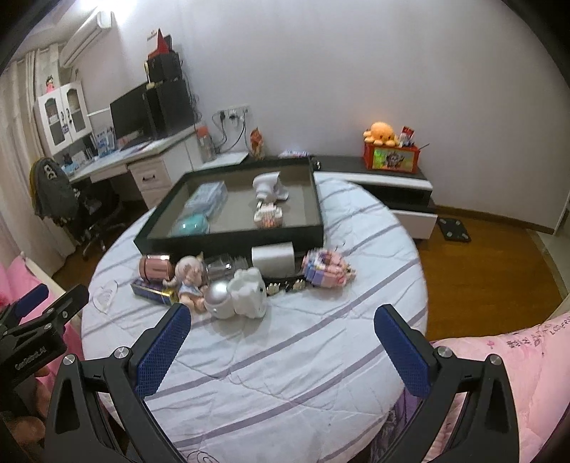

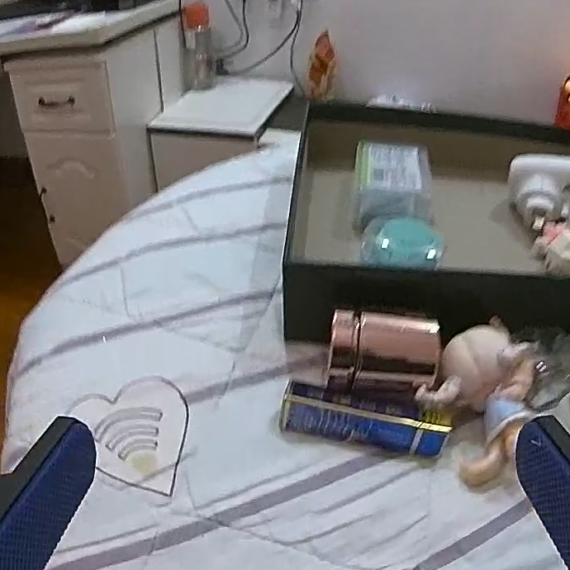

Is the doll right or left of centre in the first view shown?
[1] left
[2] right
1
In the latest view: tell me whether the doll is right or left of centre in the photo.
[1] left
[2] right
2
